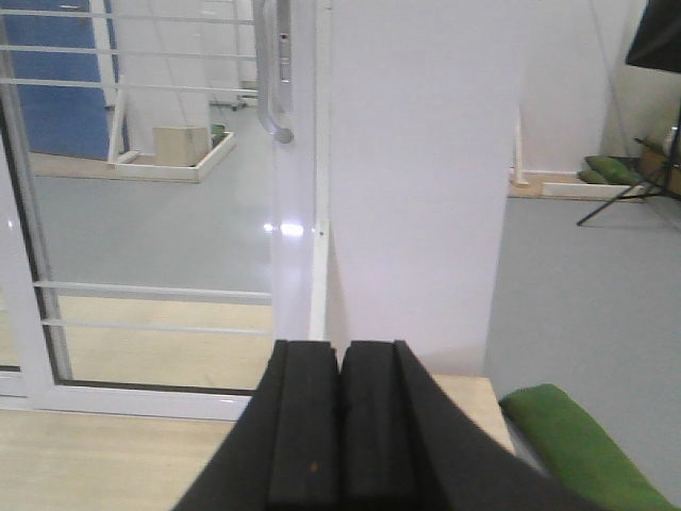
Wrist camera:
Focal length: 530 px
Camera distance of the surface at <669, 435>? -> 150.6 centimeters.
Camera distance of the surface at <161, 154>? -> 123.3 centimeters.
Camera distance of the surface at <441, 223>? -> 123.7 centimeters.
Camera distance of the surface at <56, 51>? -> 114.7 centimeters.
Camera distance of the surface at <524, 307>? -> 209.6 centimeters.
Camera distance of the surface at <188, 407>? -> 152.0 centimeters.
